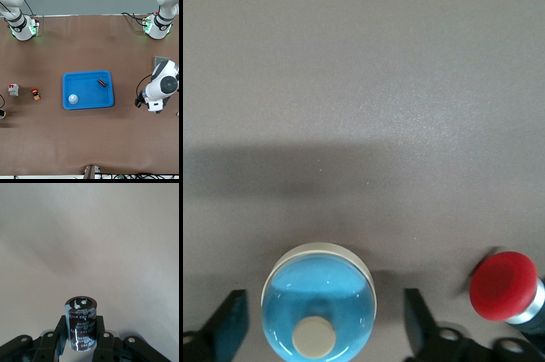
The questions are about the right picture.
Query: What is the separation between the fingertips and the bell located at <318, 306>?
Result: 2.4 centimetres
